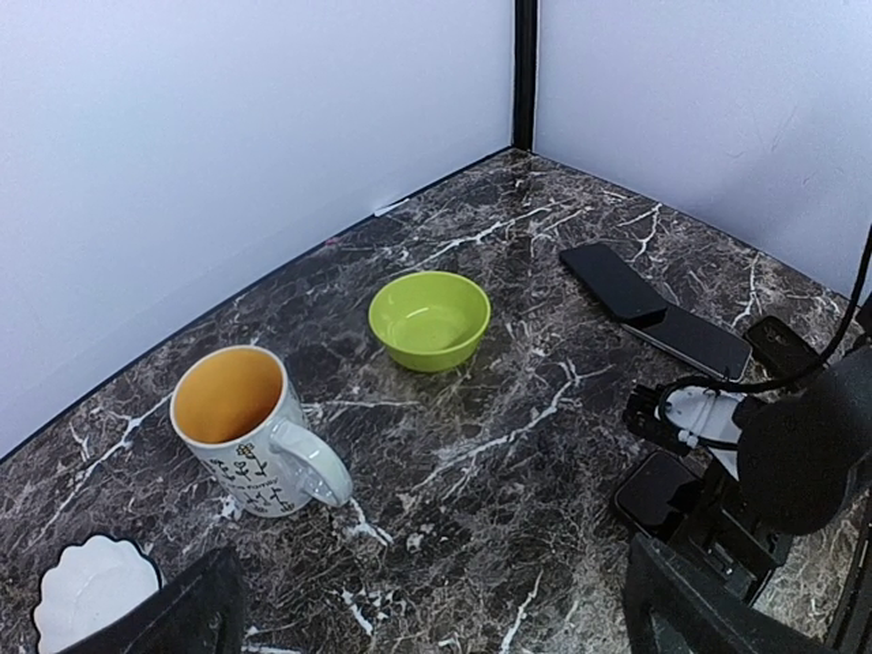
Taking x to grow rightward, would the offset dx = x_centre - x_object for the phone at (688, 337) be negative or positive?
A. negative B. positive

A

After the wrist spins the camera 360 degrees about its viewing axis, where does the phone appear, right or left?
A. right B. left

A

